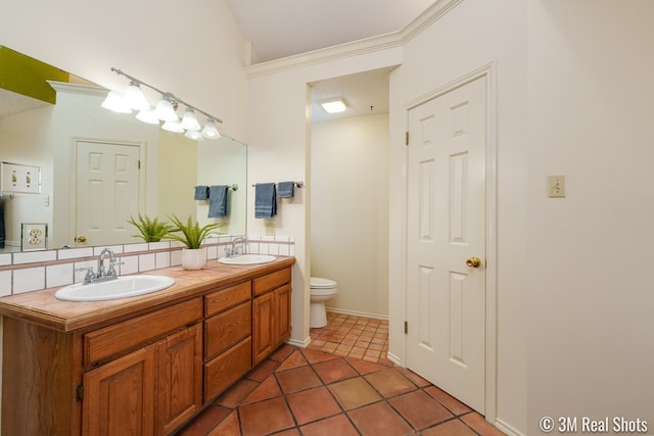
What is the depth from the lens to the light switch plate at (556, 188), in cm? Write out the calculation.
Edges: (556, 175), (556, 198)
Actual size across the view ≈ 11.1 cm
Apparent size = 198 - 175 = 23 px
Focal length ≈ 260 px
Depth = focal length * actual size / apparent size = 260 * 11.1 / 23 = 125.5 cm
